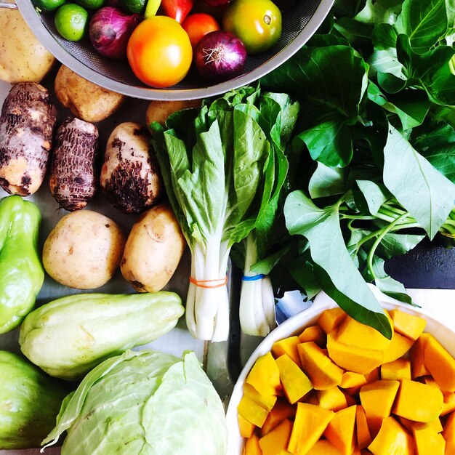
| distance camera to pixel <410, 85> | 66 cm. |
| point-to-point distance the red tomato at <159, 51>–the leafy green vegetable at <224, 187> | 14 cm. |
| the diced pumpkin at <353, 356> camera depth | 70 cm. |
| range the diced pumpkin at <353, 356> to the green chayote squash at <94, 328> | 25 cm. |
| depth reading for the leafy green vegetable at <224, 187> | 70 cm. |
